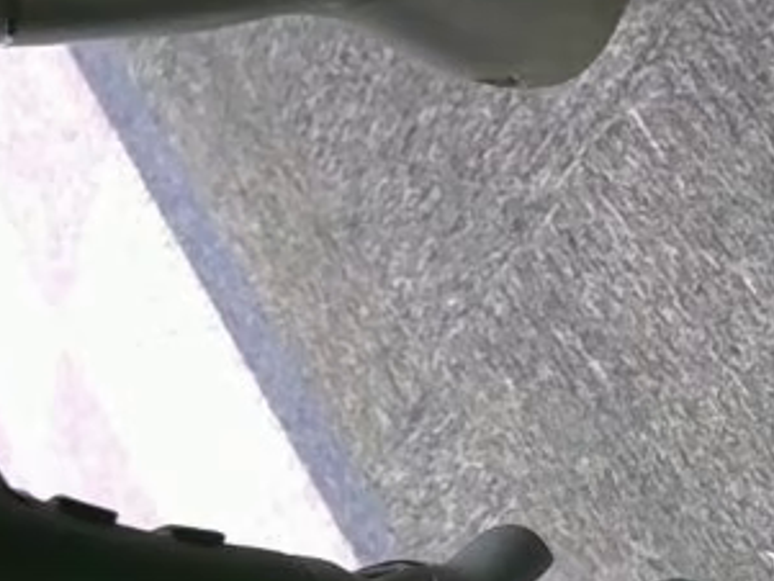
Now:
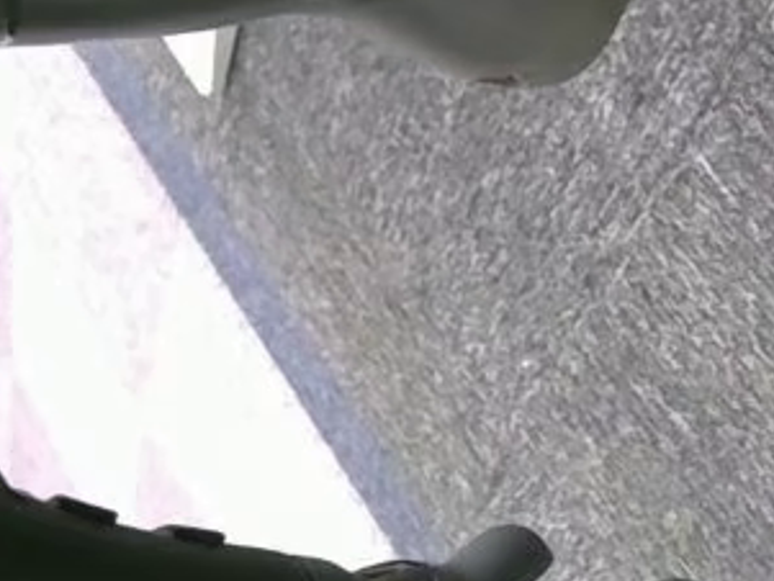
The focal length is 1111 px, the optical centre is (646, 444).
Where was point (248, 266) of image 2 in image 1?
[178, 183]
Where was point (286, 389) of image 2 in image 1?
[211, 311]
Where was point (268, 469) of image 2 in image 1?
[189, 390]
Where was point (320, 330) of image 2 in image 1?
[248, 254]
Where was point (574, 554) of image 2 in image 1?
[488, 493]
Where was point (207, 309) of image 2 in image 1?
[133, 225]
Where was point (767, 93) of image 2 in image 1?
[701, 53]
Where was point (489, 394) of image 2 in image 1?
[414, 330]
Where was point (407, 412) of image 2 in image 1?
[331, 343]
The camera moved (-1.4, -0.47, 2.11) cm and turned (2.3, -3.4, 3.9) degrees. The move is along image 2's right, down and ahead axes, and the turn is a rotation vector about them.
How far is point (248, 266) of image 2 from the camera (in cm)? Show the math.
In image 1: (178, 183)
Lens distortion: small
With the camera's turn undone = (178, 183) rotated by (-2.3, 3.4, -3.9) degrees = (243, 264)
Parallax in x = 243 - 248 = -5 px, too small to triangulate
Depth by eye ~ 121.9 cm
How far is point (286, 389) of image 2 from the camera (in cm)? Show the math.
In image 1: (211, 311)
Lens distortion: small
With the camera's turn undone = (211, 311) rotated by (-2.3, 3.4, -3.9) degrees = (280, 385)
Parallax in x = 280 - 286 = -6 px, too small to triangulate
Depth by eye ~ 125.4 cm
